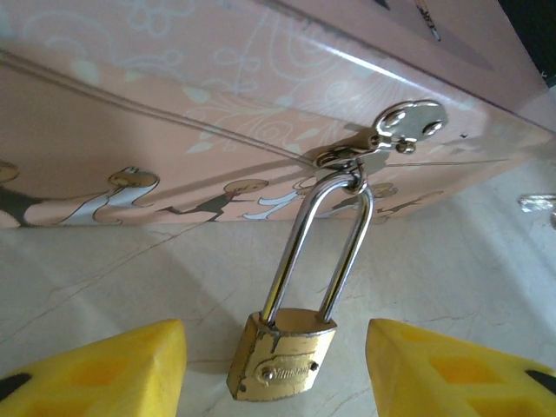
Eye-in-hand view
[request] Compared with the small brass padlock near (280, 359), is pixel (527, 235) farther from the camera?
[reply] yes
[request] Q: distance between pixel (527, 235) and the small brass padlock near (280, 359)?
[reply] 32.1 centimetres
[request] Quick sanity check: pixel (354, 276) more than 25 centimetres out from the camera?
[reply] no
